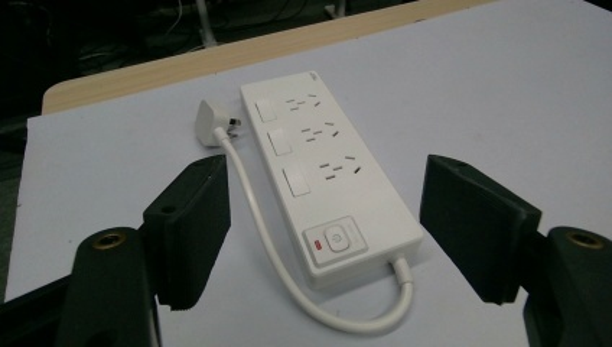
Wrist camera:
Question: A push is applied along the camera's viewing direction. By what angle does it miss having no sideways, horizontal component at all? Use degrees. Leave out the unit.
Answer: 38

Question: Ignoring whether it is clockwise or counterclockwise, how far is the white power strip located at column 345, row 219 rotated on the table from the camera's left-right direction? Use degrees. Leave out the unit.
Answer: 70

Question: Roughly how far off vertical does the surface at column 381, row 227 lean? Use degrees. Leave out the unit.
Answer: 89

